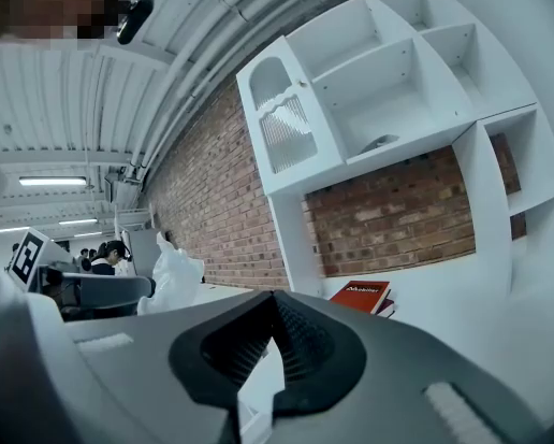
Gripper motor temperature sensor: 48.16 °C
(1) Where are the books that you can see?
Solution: They are lying on the white surface beneath the shelves.
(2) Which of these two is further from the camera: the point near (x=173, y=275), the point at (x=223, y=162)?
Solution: Comparing the point at (x=223, y=162) and the point near (x=173, y=275), the more distant object is the point at (x=223, y=162).
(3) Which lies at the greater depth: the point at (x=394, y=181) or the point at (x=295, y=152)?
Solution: Between the point at (x=394, y=181) and the point at (x=295, y=152), the object deeper in the scene is the point at (x=394, y=181).
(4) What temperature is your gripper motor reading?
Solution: 48.16 °C
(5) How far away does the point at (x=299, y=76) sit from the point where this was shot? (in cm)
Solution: From the viewpoint of this photo, the point at (x=299, y=76) is 43.4 cm away.
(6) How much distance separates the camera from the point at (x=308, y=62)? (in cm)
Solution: The scene depth at the point at (x=308, y=62) is 59.0 cm.
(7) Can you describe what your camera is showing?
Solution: A wide-angle indoor view shows your black gripper fingers in front of a white shelving unit against a brick wall, with a white plastic bag and a dark-haired person off to the left.
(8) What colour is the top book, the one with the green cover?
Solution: Red
